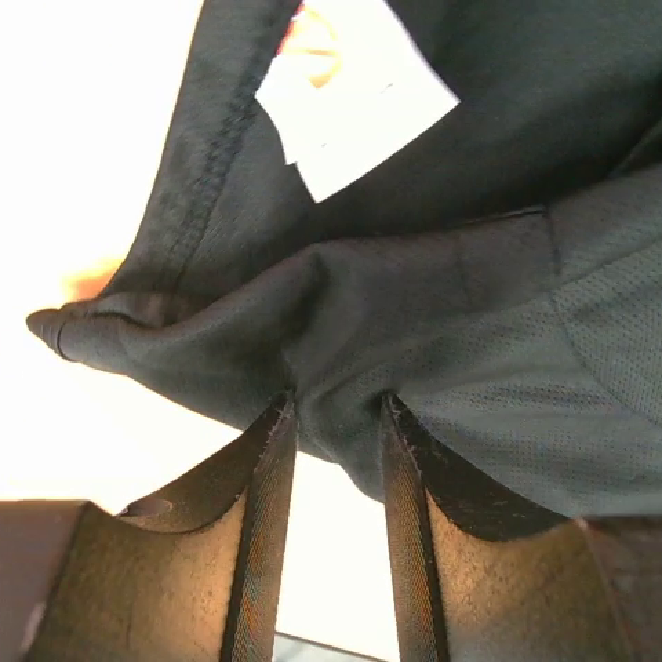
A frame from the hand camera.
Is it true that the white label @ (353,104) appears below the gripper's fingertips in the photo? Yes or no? no
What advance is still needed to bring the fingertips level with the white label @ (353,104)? 1.6 centimetres
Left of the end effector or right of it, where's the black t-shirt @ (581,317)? right
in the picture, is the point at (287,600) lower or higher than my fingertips lower
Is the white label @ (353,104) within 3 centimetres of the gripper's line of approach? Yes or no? no
